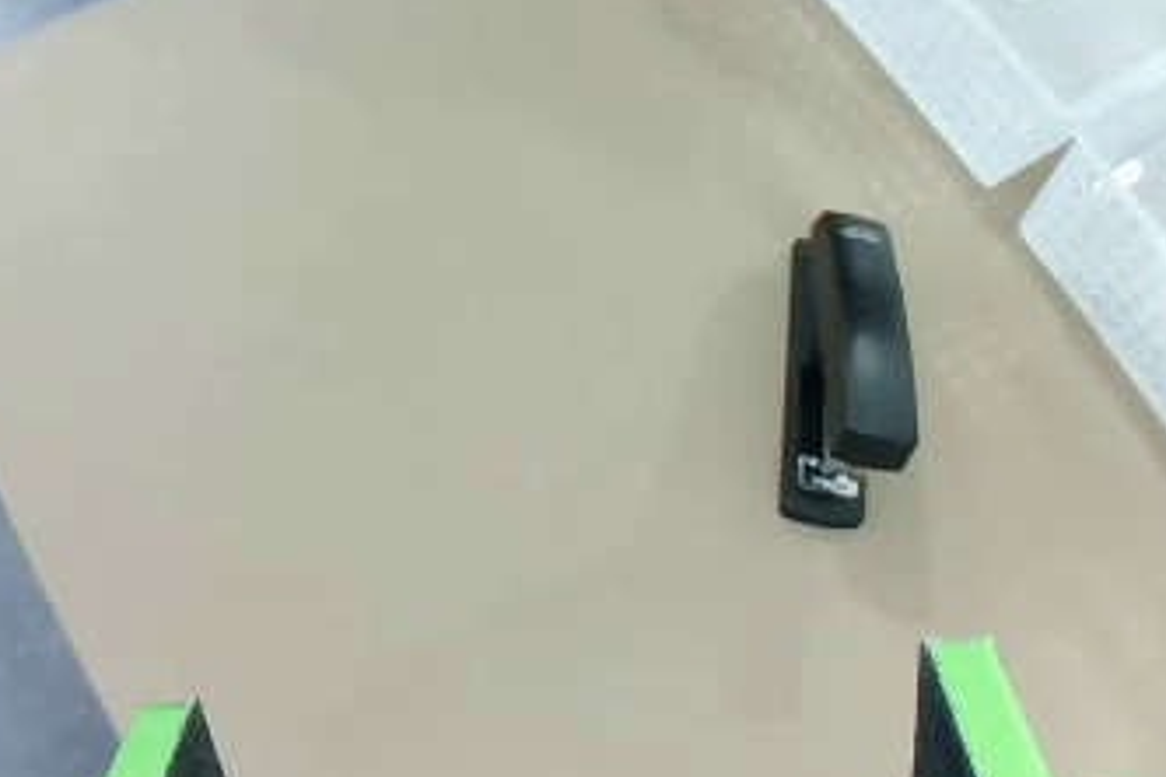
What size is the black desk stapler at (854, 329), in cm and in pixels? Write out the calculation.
Real size ≈ 11.8 cm
Endpoints: (845, 527), (859, 220)
Size in the image = √((859 - 845)² + (527 - 220)²) = 307 px
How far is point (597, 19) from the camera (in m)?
0.552
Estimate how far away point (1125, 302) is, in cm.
48.6
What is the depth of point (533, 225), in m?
0.499
